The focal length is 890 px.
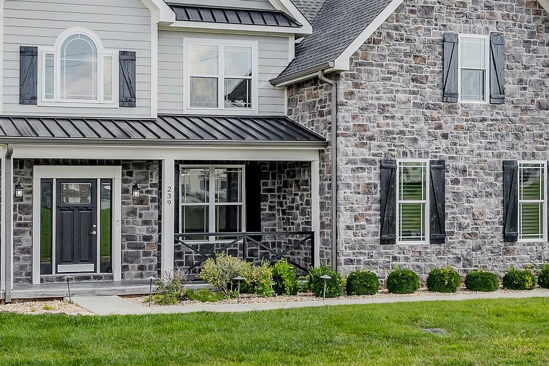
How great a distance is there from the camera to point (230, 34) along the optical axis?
1878cm

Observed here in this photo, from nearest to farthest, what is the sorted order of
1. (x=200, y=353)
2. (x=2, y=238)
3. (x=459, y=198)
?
(x=200, y=353) < (x=2, y=238) < (x=459, y=198)

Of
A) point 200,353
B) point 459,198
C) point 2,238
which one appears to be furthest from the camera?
point 459,198

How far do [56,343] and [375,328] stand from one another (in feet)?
14.2

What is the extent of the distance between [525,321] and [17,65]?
10.1 m

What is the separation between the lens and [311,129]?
18.3 m

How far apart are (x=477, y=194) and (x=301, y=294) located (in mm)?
4486

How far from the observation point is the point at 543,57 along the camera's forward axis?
19.3 m

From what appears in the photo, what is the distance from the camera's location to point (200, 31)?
60.7ft

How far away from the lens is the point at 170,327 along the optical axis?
12238 mm

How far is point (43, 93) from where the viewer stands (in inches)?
662

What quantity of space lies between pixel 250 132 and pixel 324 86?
174 centimetres

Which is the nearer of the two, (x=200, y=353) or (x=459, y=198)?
(x=200, y=353)

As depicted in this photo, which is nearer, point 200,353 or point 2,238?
point 200,353

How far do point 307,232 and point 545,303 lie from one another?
4.65 metres

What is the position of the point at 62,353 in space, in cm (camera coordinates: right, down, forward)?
(-247, 199, 1028)

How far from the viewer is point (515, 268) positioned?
18853 millimetres

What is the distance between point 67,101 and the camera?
55.7 ft

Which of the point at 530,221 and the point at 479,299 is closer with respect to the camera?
the point at 479,299

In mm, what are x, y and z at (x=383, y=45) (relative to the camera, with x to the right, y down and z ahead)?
(2169, -2744, 17749)

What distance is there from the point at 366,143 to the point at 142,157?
445 centimetres

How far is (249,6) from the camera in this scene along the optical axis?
19.1 m

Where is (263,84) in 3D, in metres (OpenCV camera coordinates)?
(-0.25, -2.14, 19.12)
